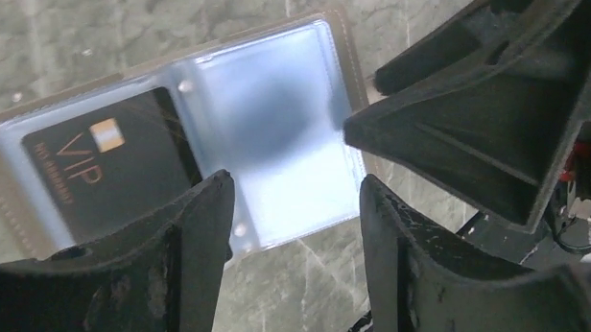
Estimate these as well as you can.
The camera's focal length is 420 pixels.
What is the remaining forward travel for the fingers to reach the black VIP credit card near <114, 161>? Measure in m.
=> Moving straight along its axis, the tool tip reaches the level of the black VIP credit card near <114, 161> after 0.010 m.
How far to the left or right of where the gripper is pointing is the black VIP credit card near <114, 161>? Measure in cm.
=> Measured sideways from the fingers, the position of the black VIP credit card near <114, 161> is 7.1 cm to the left.
